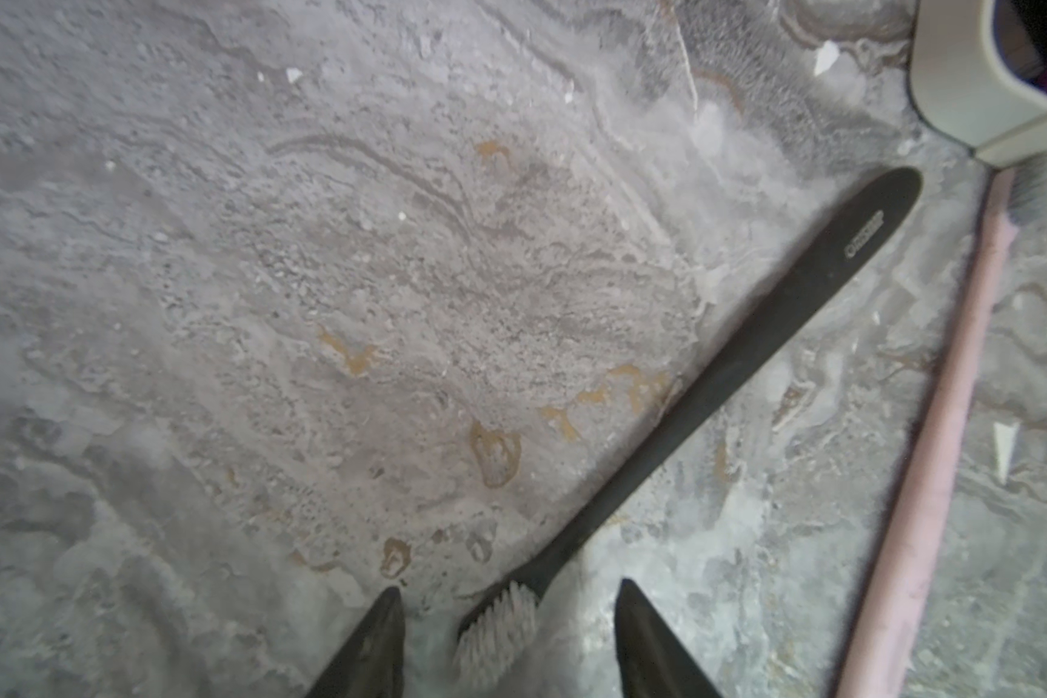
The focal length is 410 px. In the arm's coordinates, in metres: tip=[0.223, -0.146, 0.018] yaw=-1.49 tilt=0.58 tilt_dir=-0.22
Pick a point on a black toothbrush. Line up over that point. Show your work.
Black toothbrush: at (498, 628)
Going straight down, the gripper lands at: (510, 598)
Offset right in the image: about -0.003 m
Offset up in the image: about -0.004 m
Image right, in the arm's axes = (cos(yaw), sin(yaw)) = (cos(-1.49), sin(-1.49)) = (0.081, -0.997)
Image up, in the arm's axes = (-sin(yaw), cos(yaw)) = (0.997, 0.081)
Move = offset right * image right + offset up * image up = -0.003 * (0.081, -0.997) + (-0.004) * (0.997, 0.081) = (-0.004, 0.003) m
Goal = tip + move = (0.223, -0.146) + (-0.004, 0.003) = (0.219, -0.143) m
Length of the move = sqrt((-0.004)^2 + 0.003^2) = 0.005 m
Lined up already (within 0.02 m)? 0.005 < 0.02, so yes
